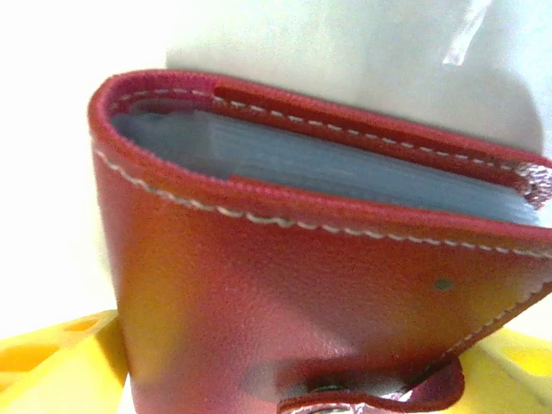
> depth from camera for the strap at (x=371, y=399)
Roughly 6.4 cm from the viewpoint.
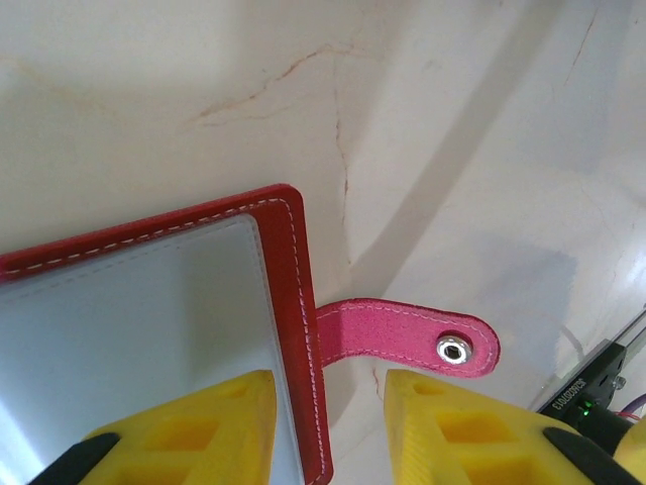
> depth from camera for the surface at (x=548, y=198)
Roughly 18.7 cm from the viewpoint.
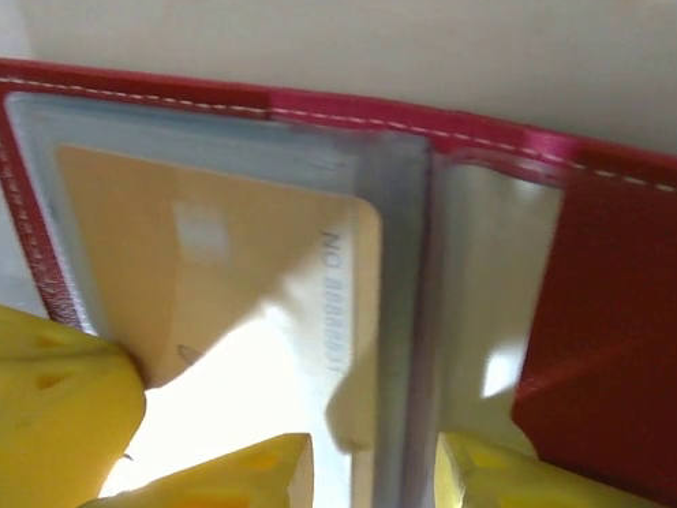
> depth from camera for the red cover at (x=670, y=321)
Roughly 5.9 cm from the viewpoint.
